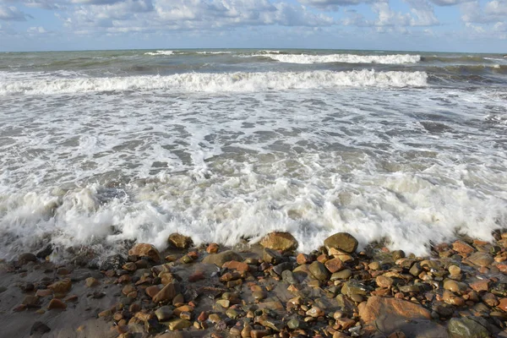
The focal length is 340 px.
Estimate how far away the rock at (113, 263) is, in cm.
366.2
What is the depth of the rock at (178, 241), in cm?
407.4
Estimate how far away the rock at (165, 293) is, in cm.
313.5
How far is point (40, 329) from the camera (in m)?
2.771
